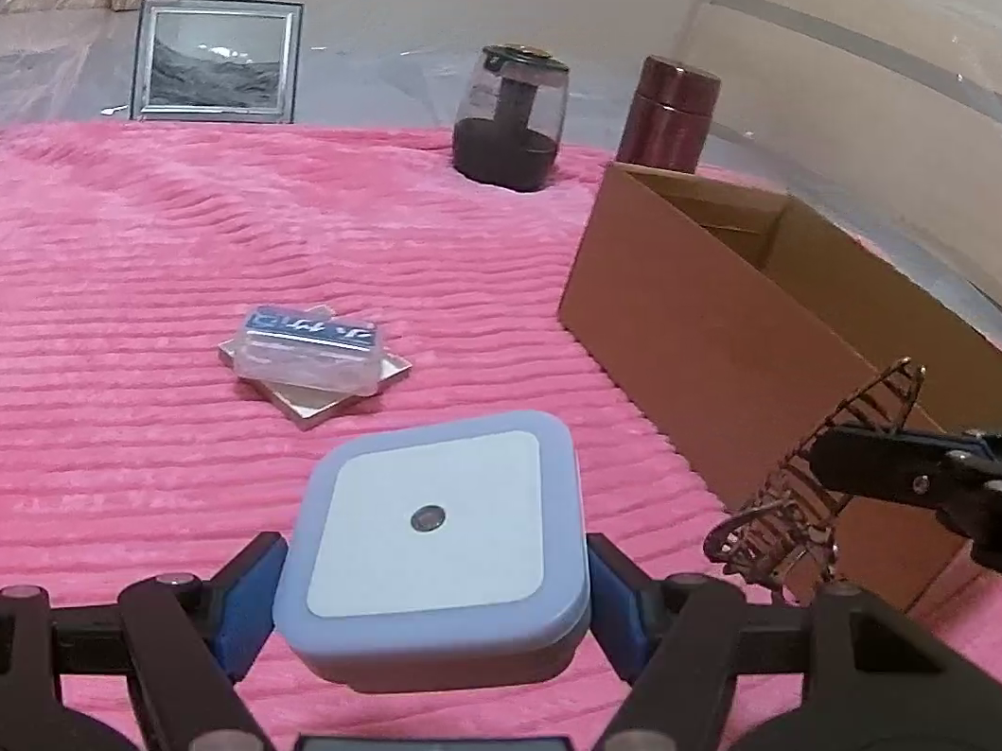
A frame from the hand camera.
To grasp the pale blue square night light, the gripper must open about 58 millimeters.
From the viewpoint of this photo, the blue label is 404 millimeters away.
